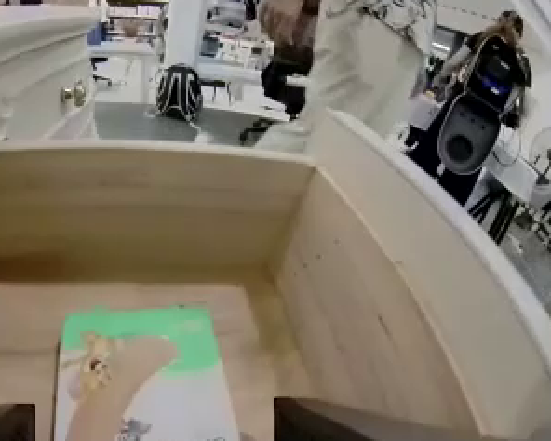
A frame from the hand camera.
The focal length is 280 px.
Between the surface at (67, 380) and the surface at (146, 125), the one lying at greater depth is the surface at (146, 125).
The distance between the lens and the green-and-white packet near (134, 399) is seven centimetres.
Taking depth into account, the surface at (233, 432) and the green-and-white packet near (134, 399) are four centimetres apart.
